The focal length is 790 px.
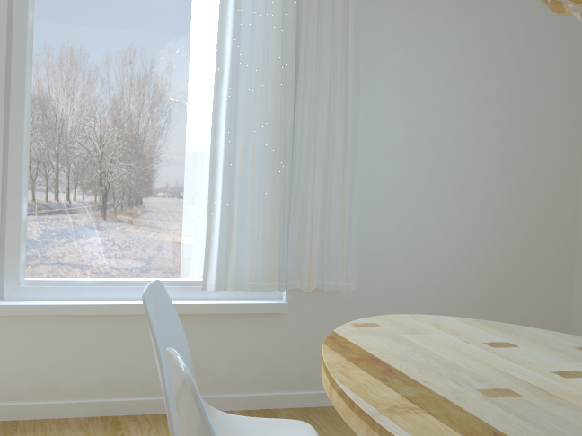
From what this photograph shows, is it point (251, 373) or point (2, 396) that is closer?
point (2, 396)

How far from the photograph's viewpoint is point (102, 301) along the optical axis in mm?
3729

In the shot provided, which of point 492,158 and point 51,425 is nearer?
point 51,425

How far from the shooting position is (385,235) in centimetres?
416

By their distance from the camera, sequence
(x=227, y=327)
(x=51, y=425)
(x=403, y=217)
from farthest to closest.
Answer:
(x=403, y=217) → (x=227, y=327) → (x=51, y=425)

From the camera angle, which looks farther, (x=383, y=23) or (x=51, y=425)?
(x=383, y=23)

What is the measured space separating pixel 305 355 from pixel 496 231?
125cm

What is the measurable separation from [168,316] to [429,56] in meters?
2.42

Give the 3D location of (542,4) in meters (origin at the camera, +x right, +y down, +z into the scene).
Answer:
(1.36, -1.16, 4.34)

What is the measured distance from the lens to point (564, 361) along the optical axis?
2.28m

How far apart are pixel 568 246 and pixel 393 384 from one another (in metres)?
2.90

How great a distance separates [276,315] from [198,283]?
16.7 inches

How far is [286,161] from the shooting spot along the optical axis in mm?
3832

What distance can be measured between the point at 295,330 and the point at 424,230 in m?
0.86

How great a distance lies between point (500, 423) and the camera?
1693mm

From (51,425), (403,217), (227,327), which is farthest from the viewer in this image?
(403,217)

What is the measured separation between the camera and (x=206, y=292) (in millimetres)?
3937

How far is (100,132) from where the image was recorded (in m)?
3.74

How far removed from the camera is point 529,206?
4.42 m

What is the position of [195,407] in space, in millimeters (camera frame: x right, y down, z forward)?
(-157, 310, 1301)

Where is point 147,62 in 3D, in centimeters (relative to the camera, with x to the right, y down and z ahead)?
(-69, -75, 378)

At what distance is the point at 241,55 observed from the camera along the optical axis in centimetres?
379

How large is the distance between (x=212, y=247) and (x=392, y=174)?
1.03 metres
